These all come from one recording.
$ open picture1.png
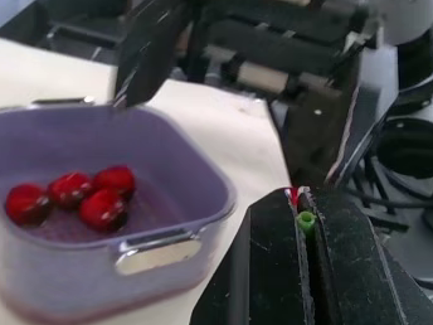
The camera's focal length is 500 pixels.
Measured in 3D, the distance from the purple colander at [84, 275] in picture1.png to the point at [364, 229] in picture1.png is nine inches.
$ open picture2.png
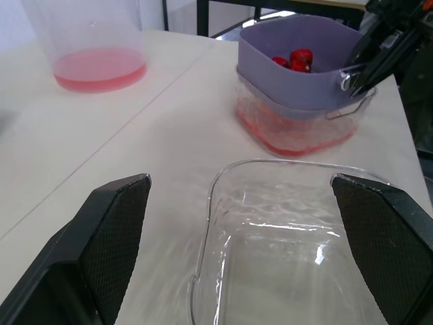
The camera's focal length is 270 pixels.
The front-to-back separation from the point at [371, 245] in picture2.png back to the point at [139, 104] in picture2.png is thirteen inches.
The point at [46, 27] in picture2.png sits fifteen inches from the camera.
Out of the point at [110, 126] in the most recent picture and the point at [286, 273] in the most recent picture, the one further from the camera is the point at [110, 126] in the most recent picture.
